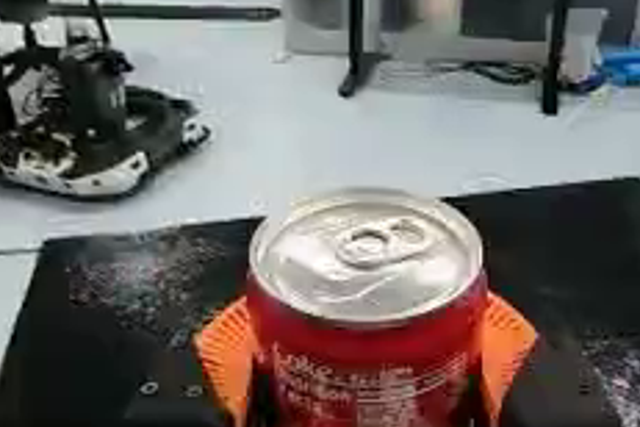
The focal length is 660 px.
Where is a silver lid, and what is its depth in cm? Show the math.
Pixel: (356, 256)
Endpoints: (250, 257), (480, 257)
Span in pixels = 480 - 250 = 230 px
True span ≈ 5.7 cm
Depth = focal length · true span / span in pixels = 660 · 5.7 / 230 = 16.4 cm
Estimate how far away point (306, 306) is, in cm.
15.1
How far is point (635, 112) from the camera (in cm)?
278.2
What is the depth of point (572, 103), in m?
2.860
